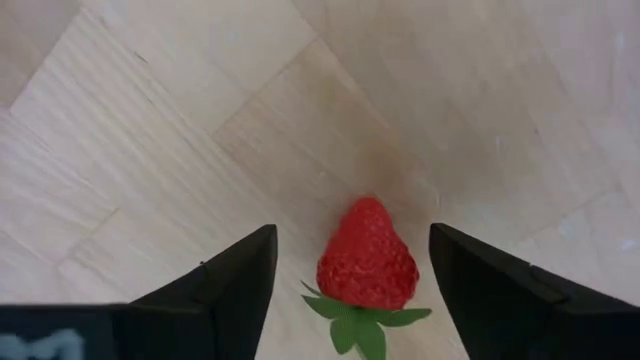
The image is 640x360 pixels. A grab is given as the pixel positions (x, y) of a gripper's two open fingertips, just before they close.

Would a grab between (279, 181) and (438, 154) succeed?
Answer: No

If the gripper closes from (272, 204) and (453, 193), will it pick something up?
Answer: No

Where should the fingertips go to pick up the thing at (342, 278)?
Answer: [[290, 263], [434, 273]]

